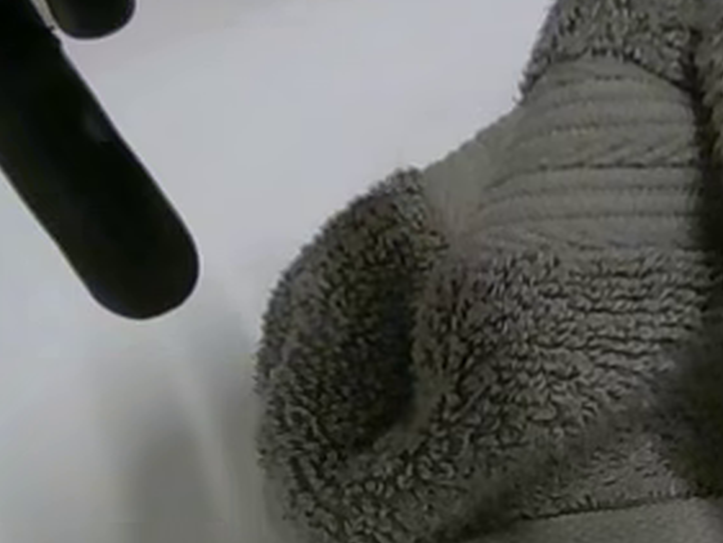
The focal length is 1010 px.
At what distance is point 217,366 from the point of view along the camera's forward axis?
0.846ft

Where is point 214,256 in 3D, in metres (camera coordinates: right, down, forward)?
(-0.044, -0.004, 0.308)

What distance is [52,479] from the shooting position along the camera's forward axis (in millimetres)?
234

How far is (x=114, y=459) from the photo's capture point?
23.5cm

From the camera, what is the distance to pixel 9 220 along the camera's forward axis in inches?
14.71

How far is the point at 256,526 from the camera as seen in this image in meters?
0.204

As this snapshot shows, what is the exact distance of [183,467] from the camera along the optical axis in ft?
0.741

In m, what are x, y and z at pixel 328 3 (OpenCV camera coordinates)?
(-0.017, -0.134, 0.515)

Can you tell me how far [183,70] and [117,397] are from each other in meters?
0.253

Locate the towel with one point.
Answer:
(595, 346)

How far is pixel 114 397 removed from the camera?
25.8 cm

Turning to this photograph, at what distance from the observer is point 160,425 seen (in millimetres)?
242
